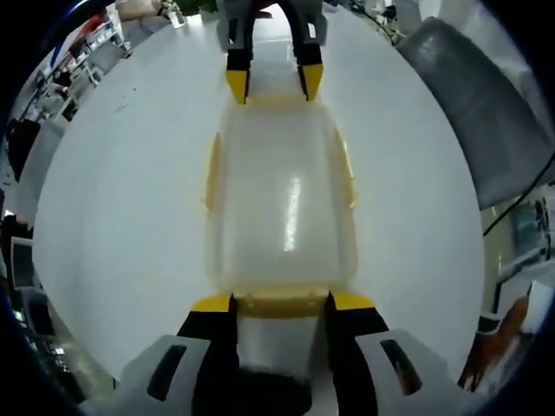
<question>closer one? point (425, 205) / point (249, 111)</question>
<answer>point (425, 205)</answer>
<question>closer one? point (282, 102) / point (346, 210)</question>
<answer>point (346, 210)</answer>
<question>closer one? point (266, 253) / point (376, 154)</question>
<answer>point (266, 253)</answer>
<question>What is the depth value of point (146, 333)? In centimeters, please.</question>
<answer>11.0</answer>
